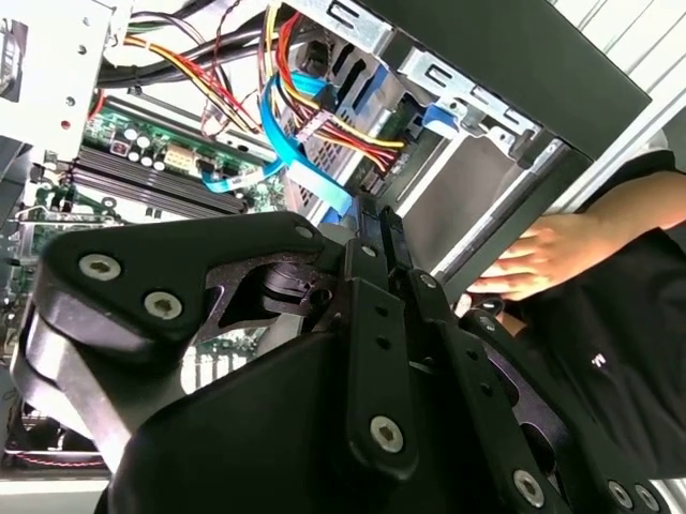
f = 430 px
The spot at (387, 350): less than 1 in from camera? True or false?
False
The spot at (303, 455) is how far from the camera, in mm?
About 64 mm
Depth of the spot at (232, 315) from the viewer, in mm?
About 106 mm
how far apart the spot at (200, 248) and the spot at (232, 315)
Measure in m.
About 0.025 m
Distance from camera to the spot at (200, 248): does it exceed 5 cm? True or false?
True
